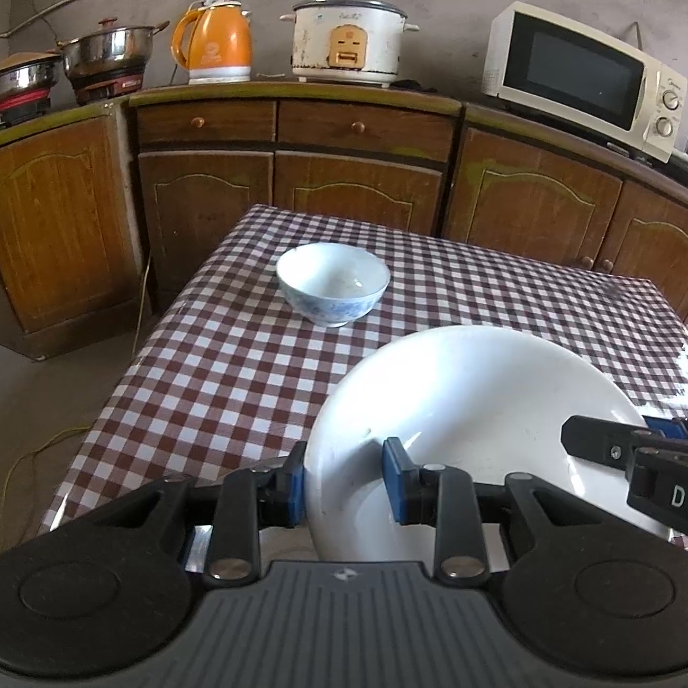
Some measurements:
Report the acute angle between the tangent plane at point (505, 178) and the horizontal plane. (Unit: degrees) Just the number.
89

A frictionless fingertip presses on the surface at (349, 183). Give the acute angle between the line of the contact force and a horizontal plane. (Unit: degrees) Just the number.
2

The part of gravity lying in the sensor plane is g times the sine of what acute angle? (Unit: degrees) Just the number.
50

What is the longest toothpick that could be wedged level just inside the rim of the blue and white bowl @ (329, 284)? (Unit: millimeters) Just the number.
120

